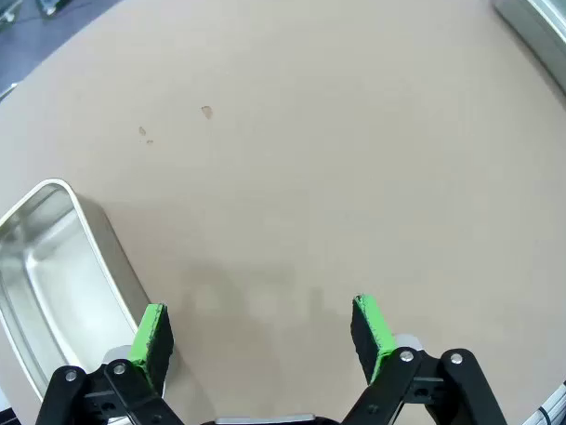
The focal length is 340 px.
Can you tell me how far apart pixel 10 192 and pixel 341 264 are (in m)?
0.328

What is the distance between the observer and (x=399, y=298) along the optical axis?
237 millimetres

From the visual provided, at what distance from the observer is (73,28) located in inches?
50.90

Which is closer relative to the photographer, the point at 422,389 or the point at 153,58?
the point at 422,389

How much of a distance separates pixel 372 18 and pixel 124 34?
24.0 cm

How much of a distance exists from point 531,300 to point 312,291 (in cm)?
19.3

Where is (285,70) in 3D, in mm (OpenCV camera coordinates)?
(3, -118, 263)

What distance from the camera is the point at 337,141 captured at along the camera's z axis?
254 millimetres

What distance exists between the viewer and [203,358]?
0.239 metres

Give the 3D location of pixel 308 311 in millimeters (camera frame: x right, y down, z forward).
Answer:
(19, 72, 240)

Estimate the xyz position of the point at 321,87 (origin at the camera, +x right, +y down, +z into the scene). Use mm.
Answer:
(31, -101, 260)

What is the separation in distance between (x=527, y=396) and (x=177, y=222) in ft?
1.140

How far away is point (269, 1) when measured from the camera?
27.3cm

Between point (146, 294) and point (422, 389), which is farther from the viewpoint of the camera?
point (146, 294)

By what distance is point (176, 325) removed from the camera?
0.799 feet

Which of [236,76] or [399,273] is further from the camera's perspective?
[236,76]

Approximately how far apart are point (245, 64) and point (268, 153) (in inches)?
3.28

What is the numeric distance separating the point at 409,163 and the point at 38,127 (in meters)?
0.351

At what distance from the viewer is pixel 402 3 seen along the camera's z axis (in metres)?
0.267

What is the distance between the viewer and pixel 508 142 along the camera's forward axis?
0.246 metres

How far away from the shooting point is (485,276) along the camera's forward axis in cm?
23.4
